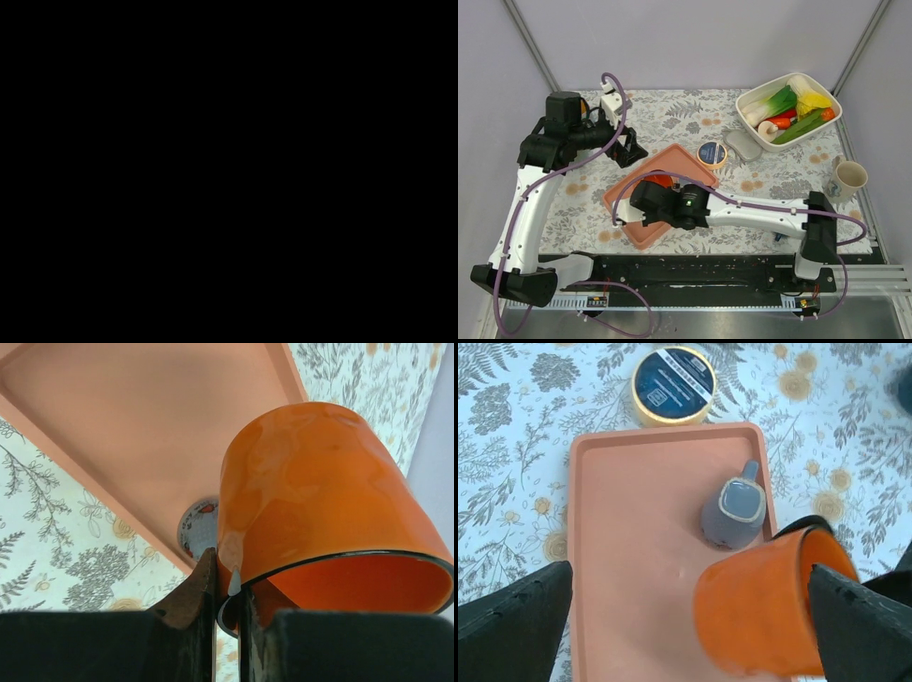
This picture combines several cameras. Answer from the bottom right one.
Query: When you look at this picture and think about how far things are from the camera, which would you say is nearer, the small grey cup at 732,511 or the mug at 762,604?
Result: mug
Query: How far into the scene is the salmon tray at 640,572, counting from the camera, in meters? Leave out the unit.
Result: 0.449
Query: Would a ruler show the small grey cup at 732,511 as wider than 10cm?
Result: no
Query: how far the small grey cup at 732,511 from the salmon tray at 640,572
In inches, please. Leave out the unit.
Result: 5.4
